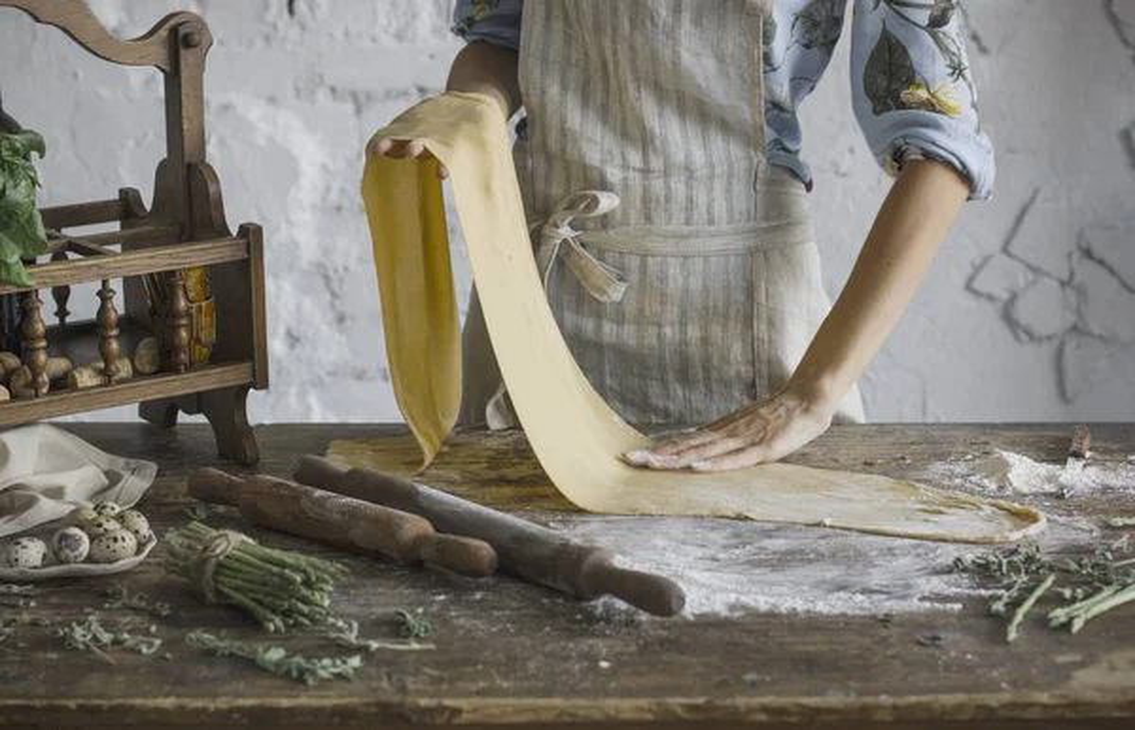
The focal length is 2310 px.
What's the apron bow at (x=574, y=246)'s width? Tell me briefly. 0.11 m or so.
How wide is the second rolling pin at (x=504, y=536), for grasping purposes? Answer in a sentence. It measures about 0.05 m.
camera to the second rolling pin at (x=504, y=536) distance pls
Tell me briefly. Approximately 2.04 m.
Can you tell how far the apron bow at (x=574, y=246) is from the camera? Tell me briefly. Roughly 2.52 m from the viewpoint.
